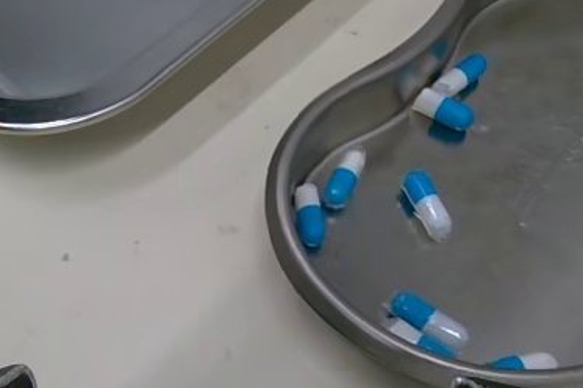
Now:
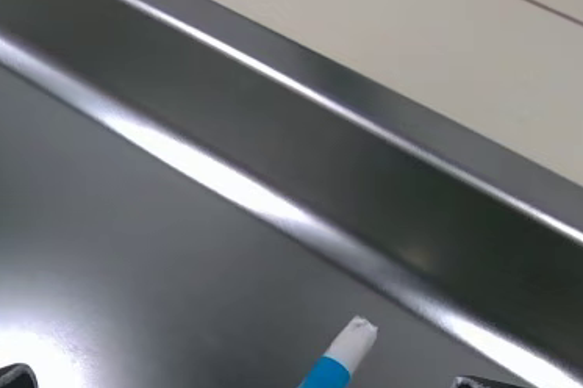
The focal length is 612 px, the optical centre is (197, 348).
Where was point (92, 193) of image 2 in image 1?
out of view
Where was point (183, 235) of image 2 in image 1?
out of view
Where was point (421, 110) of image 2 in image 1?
out of view
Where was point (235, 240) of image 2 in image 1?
out of view
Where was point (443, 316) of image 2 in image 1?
out of view
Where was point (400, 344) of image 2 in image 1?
out of view
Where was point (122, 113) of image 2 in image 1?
out of view
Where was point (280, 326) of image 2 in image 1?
out of view
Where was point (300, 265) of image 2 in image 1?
out of view
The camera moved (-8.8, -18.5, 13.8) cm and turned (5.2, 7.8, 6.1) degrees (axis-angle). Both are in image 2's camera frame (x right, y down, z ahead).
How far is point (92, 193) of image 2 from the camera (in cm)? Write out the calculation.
Same point in image 1: out of view, so can't triangulate
Depth ≈ 15.6 cm
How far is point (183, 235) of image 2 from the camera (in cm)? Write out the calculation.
Same point in image 1: out of view, so can't triangulate
Depth ≈ 15.0 cm
